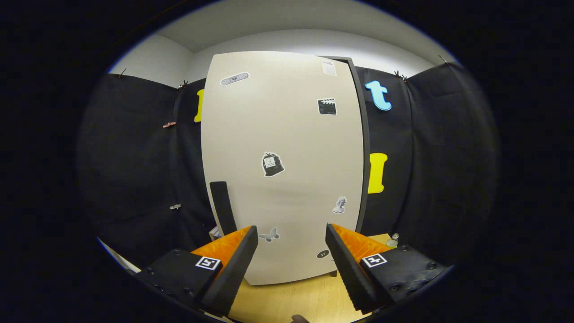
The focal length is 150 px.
Question: How far back from the lens is the small bottle seen at 393,241? Reply in plain English.
Answer: About 415 millimetres.

Question: How far from the camera would you say the surface at 204,183 is? Reply in plain English.
Answer: 806 millimetres.

Question: So how far away from us is the surface at 198,215 in this picture? Reply in plain English.
Answer: Its depth is about 813 millimetres.

Question: what is distance of the surface at 189,151 to the camera
Reply in plain English.
Answer: That's 797 millimetres.

Question: Is the surface at 185,85 less than 300 millimetres from the camera?
Answer: Nope.

